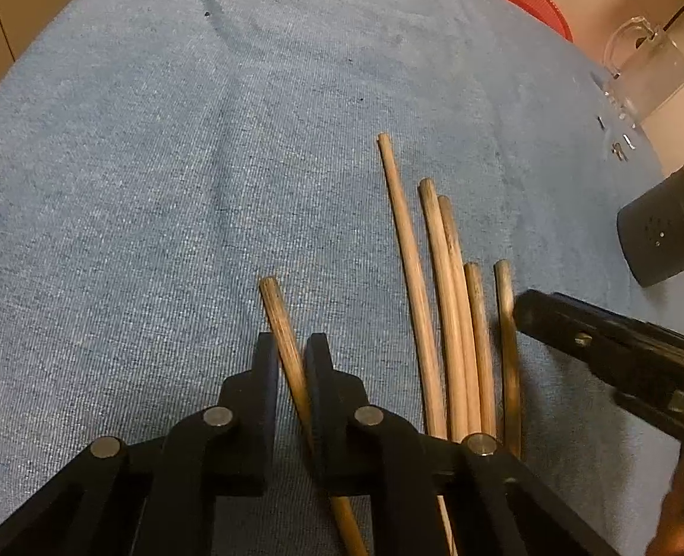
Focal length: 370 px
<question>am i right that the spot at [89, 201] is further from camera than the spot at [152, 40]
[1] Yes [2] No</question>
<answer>2</answer>
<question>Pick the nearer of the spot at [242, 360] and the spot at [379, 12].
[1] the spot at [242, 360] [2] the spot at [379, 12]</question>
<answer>1</answer>
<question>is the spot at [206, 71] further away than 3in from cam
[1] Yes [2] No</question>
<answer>1</answer>
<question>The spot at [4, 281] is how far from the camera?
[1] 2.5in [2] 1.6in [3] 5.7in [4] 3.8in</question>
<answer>4</answer>
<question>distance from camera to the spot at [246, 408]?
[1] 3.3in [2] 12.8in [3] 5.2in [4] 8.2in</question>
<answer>1</answer>
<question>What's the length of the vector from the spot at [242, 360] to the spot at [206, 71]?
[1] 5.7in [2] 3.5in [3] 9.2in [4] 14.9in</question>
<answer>1</answer>
